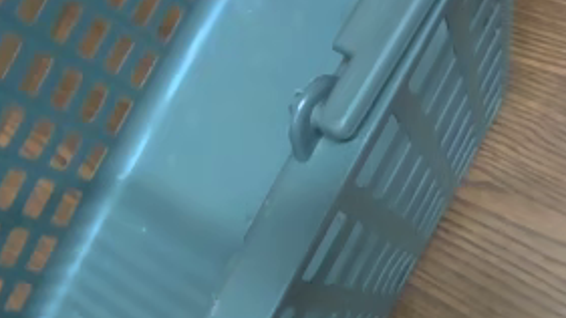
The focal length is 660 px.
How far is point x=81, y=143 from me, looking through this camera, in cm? ~46 centimeters
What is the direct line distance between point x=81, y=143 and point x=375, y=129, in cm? ~34 centimeters
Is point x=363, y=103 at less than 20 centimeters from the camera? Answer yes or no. yes
